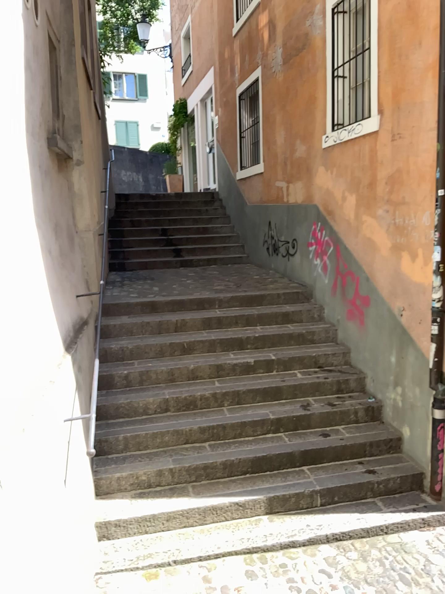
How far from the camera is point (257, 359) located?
16.1ft

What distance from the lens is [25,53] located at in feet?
9.91

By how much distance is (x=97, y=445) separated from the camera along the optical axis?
398 centimetres

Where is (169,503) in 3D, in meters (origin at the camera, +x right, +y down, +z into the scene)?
(-0.40, 1.52, 3.61)

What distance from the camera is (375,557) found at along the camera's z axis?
129 inches

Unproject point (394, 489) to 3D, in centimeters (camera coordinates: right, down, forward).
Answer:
(136, 155, 396)

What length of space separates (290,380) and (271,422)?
53cm

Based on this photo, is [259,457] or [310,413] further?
[310,413]

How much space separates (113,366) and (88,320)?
0.50 metres

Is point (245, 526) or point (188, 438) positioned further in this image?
point (188, 438)

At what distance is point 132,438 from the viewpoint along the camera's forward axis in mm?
4055

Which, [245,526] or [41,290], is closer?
[41,290]

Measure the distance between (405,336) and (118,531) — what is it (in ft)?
8.73

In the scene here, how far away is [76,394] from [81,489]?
69cm

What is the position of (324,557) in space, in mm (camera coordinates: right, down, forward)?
(669, 1731, 3281)

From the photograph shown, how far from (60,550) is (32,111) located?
2665mm

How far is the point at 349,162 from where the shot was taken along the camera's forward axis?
4.88m

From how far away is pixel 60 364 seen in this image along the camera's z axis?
125 inches

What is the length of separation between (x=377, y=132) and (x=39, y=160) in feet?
9.33

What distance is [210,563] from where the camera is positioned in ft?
10.5

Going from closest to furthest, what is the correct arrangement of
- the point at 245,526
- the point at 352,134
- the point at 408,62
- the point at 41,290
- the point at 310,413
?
the point at 41,290 < the point at 245,526 < the point at 408,62 < the point at 310,413 < the point at 352,134

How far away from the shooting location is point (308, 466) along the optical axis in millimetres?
4031

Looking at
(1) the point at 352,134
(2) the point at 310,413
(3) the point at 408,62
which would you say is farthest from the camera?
(1) the point at 352,134
